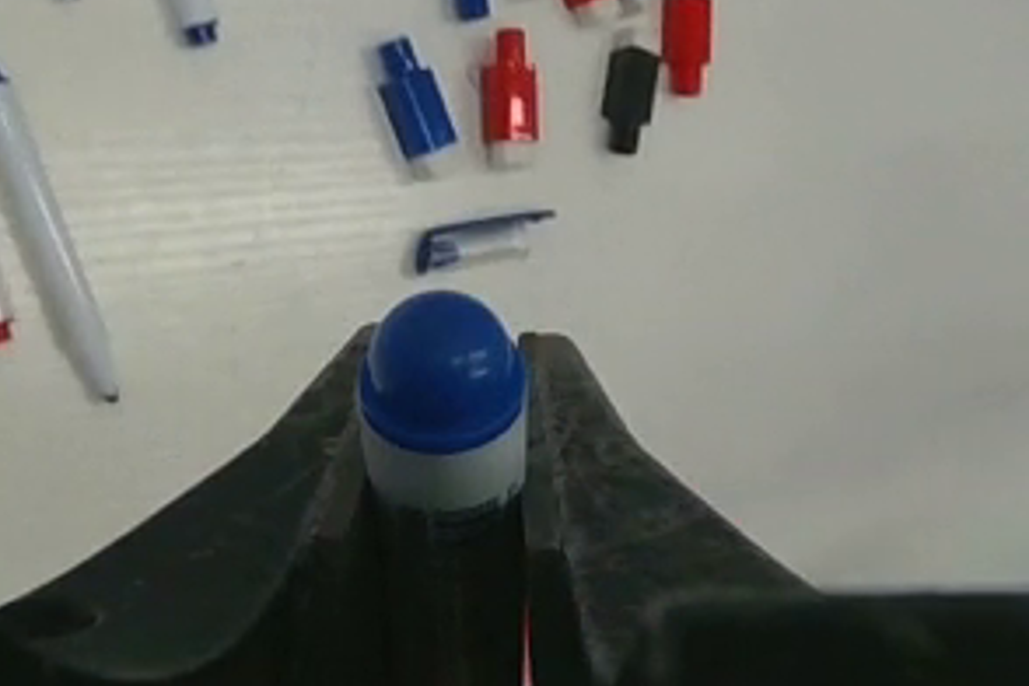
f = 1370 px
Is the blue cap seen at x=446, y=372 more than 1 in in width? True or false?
False.

